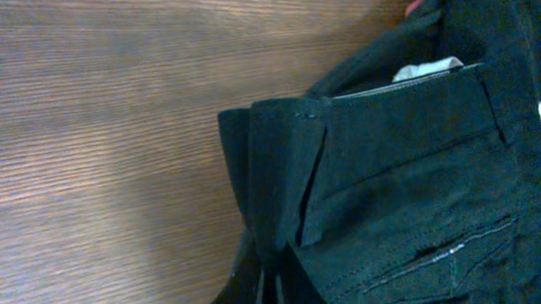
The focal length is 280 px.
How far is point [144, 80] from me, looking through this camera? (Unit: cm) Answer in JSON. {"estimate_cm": 17.1}
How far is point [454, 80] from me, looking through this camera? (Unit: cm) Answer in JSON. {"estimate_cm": 23.1}
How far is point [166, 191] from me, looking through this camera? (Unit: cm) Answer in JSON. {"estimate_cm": 16.9}
